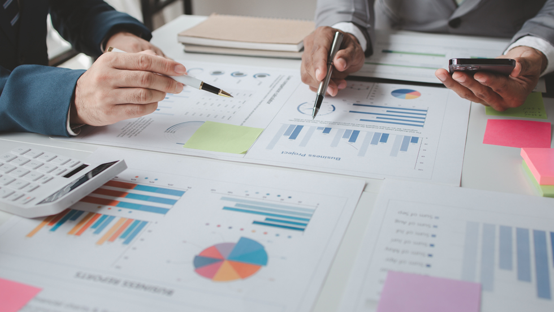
The beige notebook cover at 249,33 vs the green sticky note at 223,138, which is nearer the lens? green sticky note
Find the bigger object: the silver pen at 189,80 or the green sticky note at 223,138. silver pen
Depth estimate for the silver pen at 189,80, please. I need it in cm. Number only. 51.8
